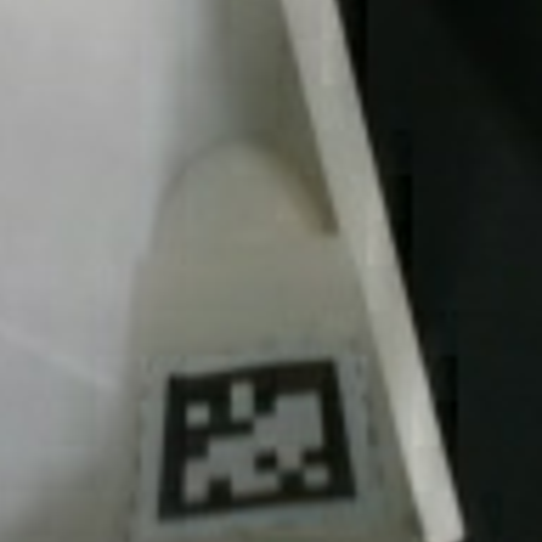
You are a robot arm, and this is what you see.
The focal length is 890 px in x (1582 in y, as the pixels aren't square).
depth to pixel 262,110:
6 in
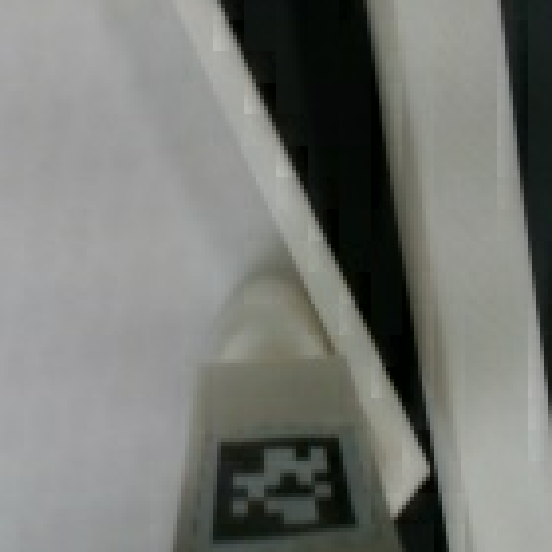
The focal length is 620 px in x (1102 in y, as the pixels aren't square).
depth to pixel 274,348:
6 in
